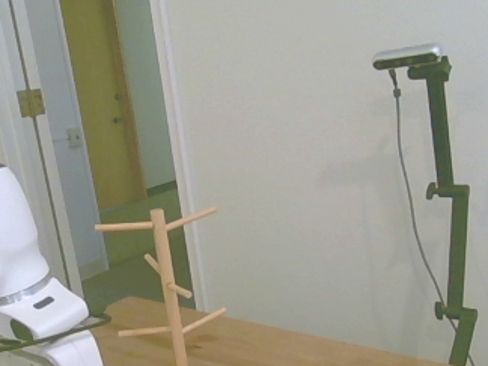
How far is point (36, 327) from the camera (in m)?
0.58
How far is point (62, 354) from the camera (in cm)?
58.9
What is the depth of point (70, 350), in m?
0.59
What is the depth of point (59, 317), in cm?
59.4
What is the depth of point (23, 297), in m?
0.61
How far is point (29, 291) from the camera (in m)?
0.61
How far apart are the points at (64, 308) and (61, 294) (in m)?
0.03
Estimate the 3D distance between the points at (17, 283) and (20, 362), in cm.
10.9
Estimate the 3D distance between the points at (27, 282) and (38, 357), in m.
0.09
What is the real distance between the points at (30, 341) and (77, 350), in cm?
4.6
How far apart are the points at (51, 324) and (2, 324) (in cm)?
5.9
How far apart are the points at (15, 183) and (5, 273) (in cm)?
9.2
